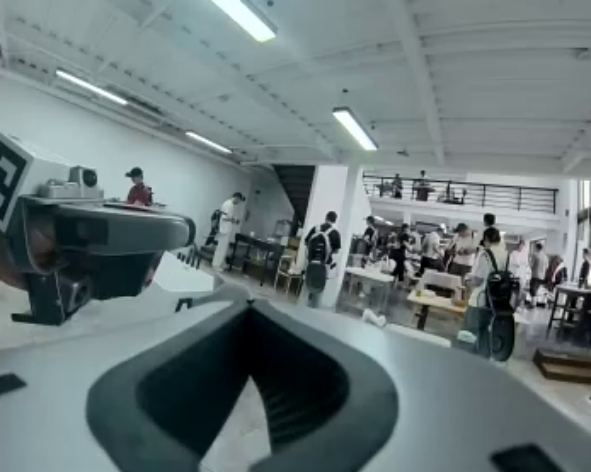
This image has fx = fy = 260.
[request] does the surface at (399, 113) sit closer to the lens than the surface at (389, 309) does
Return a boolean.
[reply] true
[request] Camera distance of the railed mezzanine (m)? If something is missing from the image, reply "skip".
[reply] 5.99
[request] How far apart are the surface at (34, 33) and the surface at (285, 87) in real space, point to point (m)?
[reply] 3.41
